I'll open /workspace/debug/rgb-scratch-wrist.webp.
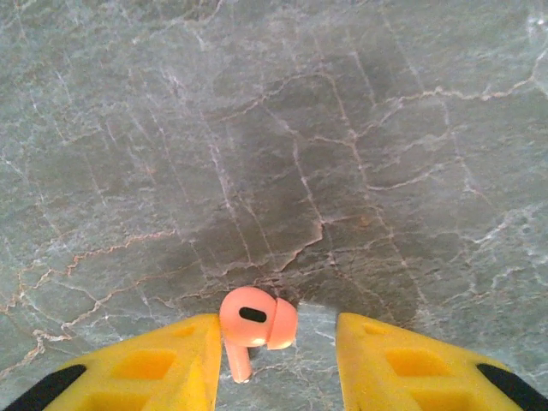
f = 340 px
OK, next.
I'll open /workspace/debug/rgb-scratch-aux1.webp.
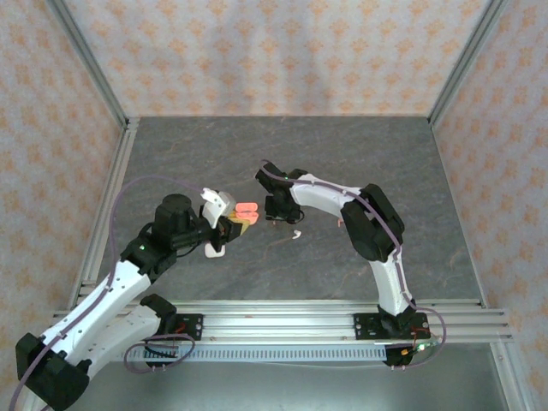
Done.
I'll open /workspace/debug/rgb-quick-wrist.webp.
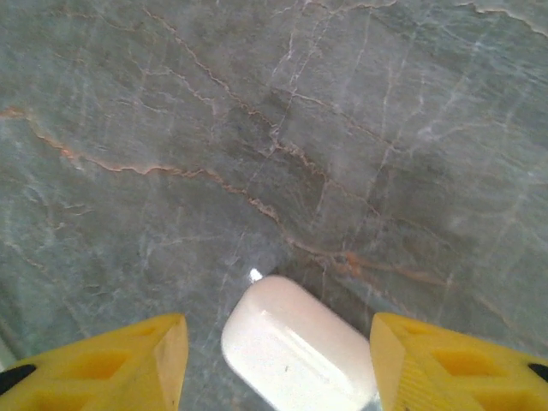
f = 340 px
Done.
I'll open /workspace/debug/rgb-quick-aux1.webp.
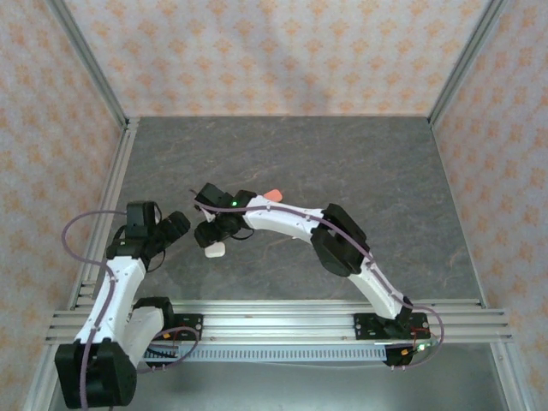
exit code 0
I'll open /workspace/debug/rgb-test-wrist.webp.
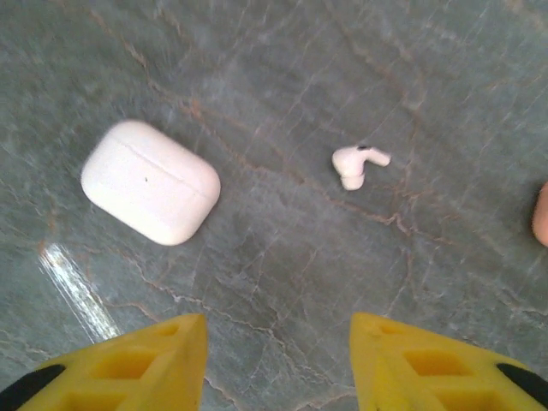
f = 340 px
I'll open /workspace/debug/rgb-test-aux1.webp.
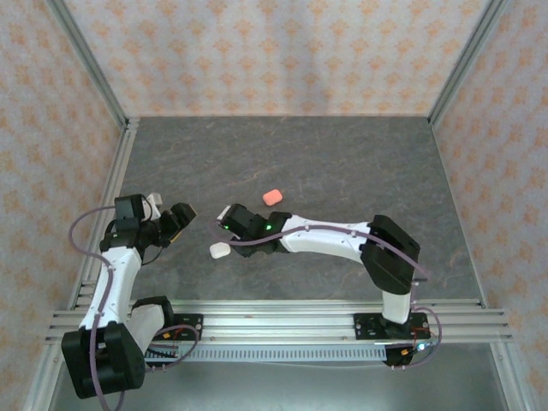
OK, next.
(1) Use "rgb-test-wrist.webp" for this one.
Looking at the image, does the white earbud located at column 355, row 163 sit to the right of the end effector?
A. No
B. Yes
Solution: B. Yes
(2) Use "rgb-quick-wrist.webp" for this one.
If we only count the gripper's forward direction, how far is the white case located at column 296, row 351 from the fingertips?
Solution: 1.7cm
